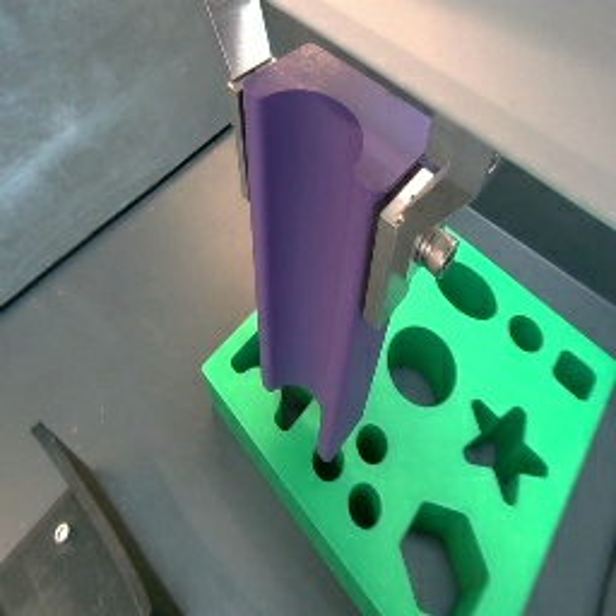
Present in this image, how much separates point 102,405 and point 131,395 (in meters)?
0.02

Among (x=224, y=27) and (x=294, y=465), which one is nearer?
(x=224, y=27)

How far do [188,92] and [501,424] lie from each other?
42.9 cm

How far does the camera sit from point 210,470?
0.978 ft

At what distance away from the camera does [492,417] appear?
27.1cm

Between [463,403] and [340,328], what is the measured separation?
0.556ft

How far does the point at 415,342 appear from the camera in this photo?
1.025 ft

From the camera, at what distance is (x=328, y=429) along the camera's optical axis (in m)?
0.19

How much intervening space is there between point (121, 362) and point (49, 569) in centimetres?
12.8

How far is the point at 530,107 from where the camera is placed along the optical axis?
65mm

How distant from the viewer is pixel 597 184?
62mm

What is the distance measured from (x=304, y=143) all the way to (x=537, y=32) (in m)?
0.08

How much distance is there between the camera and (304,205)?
0.15 meters

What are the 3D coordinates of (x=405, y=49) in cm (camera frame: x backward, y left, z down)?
(-7.7, -2.2, -4.0)

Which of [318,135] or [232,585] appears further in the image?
[232,585]

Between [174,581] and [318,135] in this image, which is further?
[174,581]

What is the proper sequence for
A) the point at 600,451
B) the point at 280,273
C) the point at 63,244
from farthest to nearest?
the point at 63,244, the point at 600,451, the point at 280,273

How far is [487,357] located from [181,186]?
350mm

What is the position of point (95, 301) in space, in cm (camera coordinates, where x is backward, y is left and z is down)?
(-36.8, 20.3, -0.4)

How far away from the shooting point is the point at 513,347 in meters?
0.29

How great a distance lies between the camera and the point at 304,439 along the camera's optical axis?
258 millimetres

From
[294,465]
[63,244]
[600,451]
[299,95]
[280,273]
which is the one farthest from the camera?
[63,244]

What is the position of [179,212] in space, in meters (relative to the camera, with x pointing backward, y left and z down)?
(-0.423, 0.137, -0.081)
